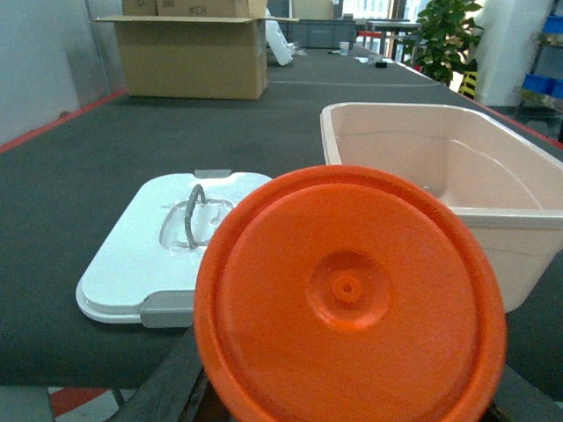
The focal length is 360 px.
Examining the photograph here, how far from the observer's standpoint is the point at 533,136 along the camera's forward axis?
2.997 feet

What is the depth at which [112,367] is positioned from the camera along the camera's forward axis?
1.137 feet

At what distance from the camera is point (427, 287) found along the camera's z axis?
63mm

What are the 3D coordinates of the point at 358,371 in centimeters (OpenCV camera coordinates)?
(1.2, 2.7, 6.2)

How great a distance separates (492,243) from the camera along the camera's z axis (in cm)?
29.7

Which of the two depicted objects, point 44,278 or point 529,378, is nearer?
point 529,378

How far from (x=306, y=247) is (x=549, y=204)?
0.404m

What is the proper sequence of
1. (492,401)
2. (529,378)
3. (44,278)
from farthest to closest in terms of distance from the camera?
(44,278) > (529,378) > (492,401)

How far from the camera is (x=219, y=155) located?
2.535 feet

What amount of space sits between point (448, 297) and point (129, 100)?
1.350 metres

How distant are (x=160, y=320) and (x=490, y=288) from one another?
35.4 cm

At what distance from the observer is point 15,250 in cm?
46.4

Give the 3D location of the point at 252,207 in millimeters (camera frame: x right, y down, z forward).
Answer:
(-7, -2, 64)

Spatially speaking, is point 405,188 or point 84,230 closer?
point 405,188

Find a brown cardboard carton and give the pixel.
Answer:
[193,54]

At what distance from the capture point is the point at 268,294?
0.206 ft

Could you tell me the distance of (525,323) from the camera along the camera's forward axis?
368 millimetres

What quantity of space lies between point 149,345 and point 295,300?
34.1 centimetres
